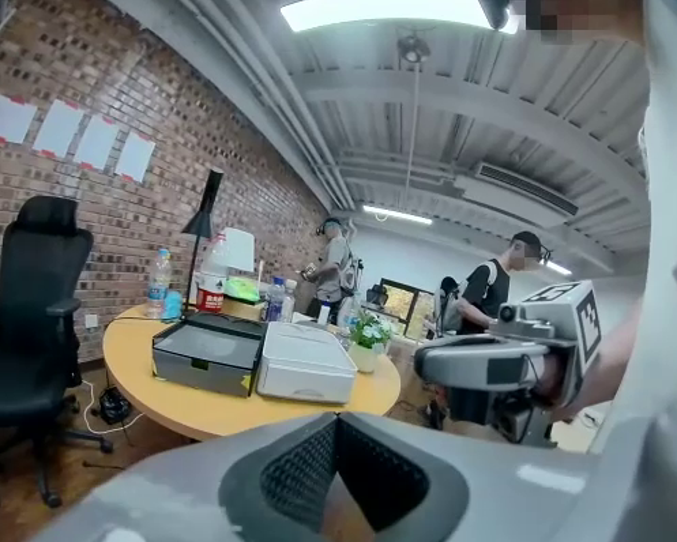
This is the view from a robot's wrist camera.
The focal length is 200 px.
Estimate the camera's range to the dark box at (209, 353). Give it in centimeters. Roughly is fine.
32
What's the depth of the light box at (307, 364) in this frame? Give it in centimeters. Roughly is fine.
35
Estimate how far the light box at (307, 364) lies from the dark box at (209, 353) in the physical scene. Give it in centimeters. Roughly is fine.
19
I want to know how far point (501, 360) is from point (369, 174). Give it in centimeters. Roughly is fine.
306
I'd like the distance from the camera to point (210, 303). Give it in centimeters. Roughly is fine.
59
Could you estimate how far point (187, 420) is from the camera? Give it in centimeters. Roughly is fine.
21
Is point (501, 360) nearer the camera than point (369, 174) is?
yes
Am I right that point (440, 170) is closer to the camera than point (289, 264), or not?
yes
